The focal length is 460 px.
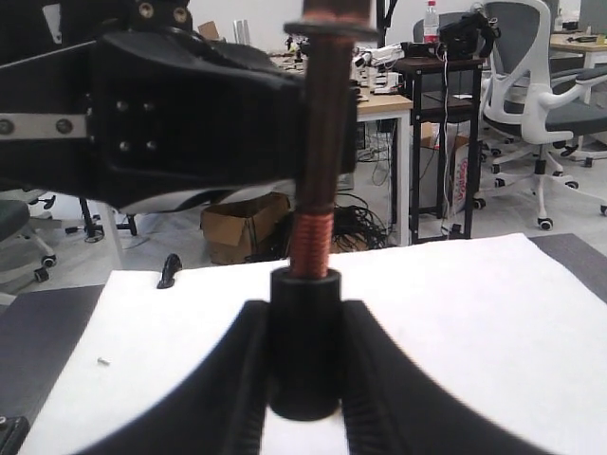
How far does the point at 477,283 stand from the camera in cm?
58.3

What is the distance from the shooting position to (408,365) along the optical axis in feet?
0.281

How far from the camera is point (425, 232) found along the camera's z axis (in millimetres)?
2299

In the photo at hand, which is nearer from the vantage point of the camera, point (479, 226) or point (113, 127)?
point (113, 127)

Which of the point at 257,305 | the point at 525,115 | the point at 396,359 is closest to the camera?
the point at 396,359

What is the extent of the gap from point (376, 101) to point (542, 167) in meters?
1.287

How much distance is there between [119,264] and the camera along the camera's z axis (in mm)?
1878

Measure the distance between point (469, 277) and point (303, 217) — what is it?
54.2cm

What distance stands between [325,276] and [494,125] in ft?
8.233

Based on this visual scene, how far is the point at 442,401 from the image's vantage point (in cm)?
7.4

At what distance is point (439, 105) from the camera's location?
2064 millimetres

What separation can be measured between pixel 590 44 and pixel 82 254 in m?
3.445

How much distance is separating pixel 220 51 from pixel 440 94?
6.897ft

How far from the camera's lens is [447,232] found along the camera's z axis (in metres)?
2.278

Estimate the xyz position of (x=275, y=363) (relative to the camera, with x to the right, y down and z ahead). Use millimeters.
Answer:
(-7, 36, 108)

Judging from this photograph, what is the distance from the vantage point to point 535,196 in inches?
104.63

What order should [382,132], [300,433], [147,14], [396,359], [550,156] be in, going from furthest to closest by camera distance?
1. [382,132]
2. [550,156]
3. [300,433]
4. [147,14]
5. [396,359]

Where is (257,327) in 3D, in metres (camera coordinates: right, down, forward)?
(-0.010, 0.026, 0.099)

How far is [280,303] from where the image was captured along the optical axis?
10.7cm

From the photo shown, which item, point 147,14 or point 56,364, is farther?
point 56,364

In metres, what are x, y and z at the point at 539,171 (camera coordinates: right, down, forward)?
(1.277, -0.189, 2.542)

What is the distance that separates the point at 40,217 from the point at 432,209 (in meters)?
2.161

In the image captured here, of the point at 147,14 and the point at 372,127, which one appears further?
the point at 372,127
